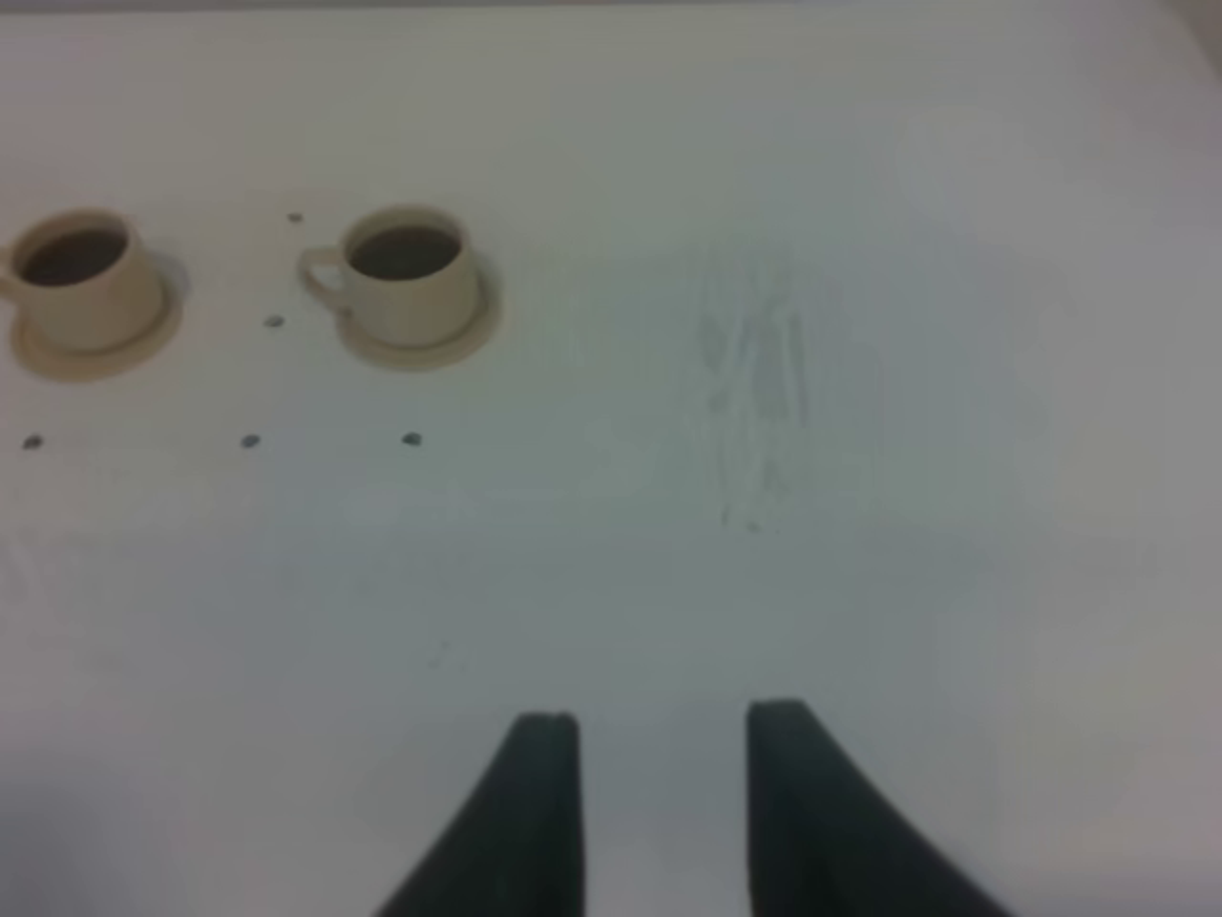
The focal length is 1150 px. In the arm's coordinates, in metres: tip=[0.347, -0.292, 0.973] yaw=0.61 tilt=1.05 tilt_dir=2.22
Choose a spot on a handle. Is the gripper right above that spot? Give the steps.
Handle: at (312, 258)
Spot straight below the gripper: below the picture
Error right in the picture ≈ -0.151 m
Error up in the picture ≈ 0.339 m
Picture right, in the arm's axes = (cos(yaw), sin(yaw)) = (cos(0.61), sin(0.61)) = (0.820, 0.573)
Picture up, in the arm's axes = (-sin(yaw), cos(yaw)) = (-0.573, 0.820)
Move = error right × picture right + error up × picture up = -0.151 × (0.820, 0.573) + 0.339 × (-0.573, 0.820) = (-0.318, 0.191) m
Goal = tip + move = (0.347, -0.292) + (-0.318, 0.191) = (0.029, -0.101) m
Length of the move = √((-0.318)² + 0.191²) = 0.371 m
Lined up (within 0.02 m)? 0.371 ≥ 0.02, so no
